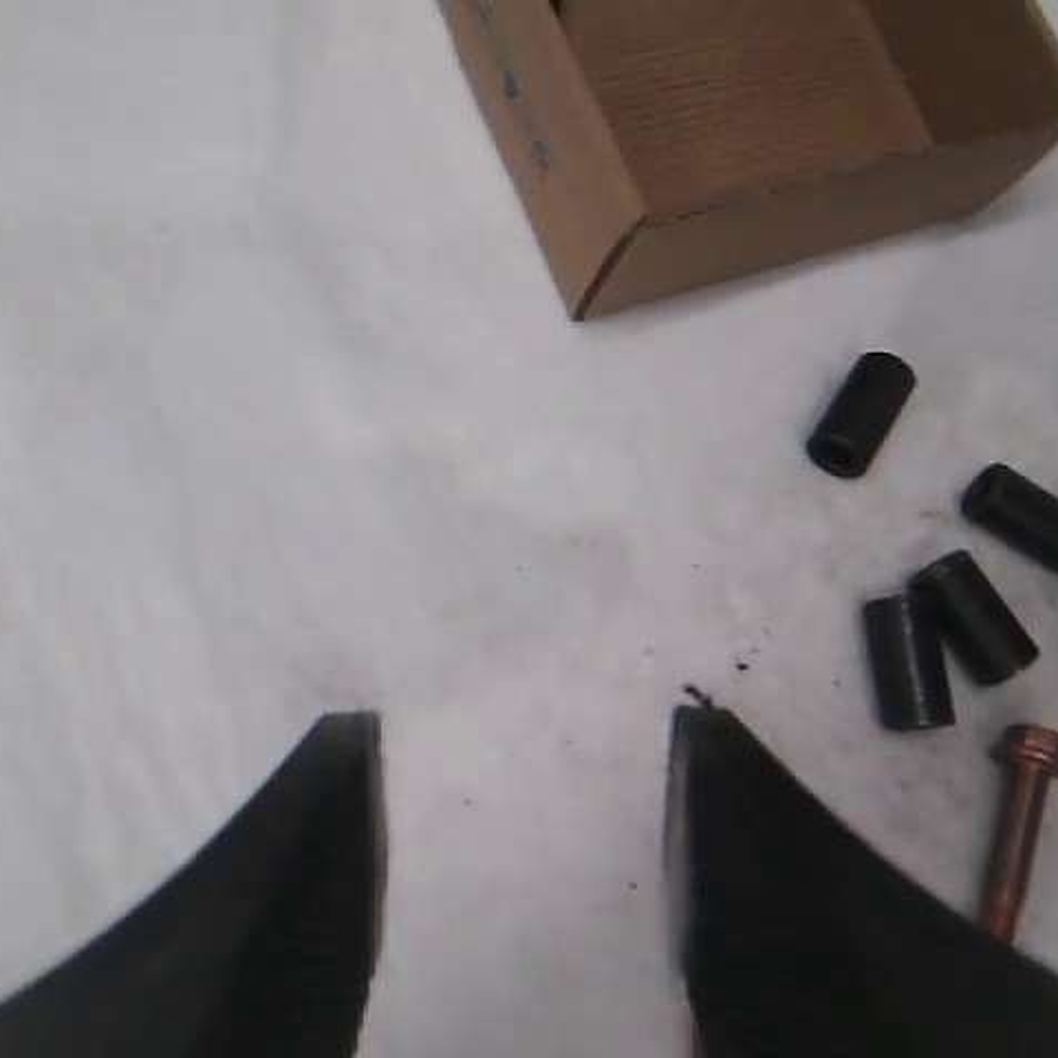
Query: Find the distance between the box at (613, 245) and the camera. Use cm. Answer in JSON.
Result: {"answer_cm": 27.0}
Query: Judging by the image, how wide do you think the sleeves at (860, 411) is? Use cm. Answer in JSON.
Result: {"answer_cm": 1.8}
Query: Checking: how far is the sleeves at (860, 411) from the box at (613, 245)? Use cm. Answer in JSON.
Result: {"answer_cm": 8.6}
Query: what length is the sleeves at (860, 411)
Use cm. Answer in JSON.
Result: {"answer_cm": 3.8}
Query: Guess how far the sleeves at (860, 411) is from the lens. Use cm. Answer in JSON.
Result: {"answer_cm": 30.0}
